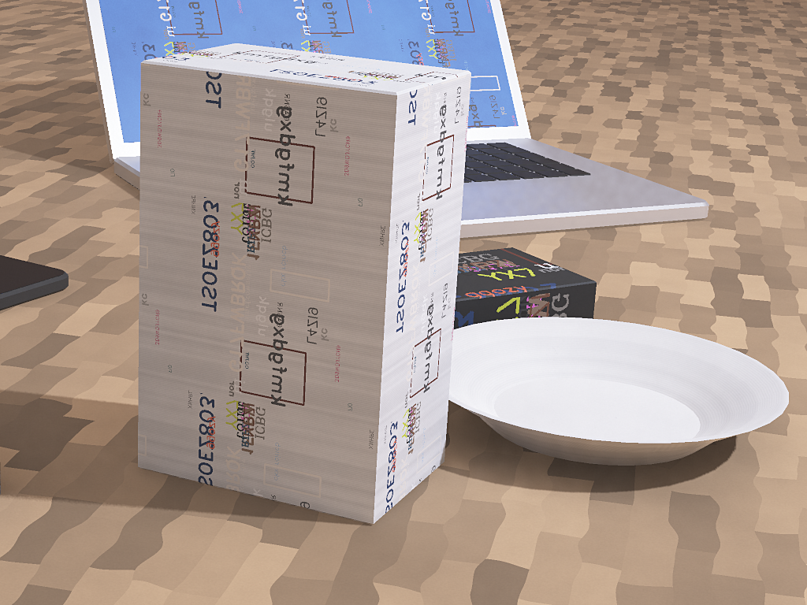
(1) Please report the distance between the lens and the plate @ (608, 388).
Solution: It's 25.9in away.
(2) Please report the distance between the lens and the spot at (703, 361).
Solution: It's 26.1in away.
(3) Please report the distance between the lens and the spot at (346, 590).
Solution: It's 18.8in away.
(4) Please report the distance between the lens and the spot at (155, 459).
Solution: It's 21.8in away.
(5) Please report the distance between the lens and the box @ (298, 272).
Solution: It's 20.1in away.
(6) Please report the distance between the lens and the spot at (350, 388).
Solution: It's 20.2in away.
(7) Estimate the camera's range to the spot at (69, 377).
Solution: 25.4in, roughly.
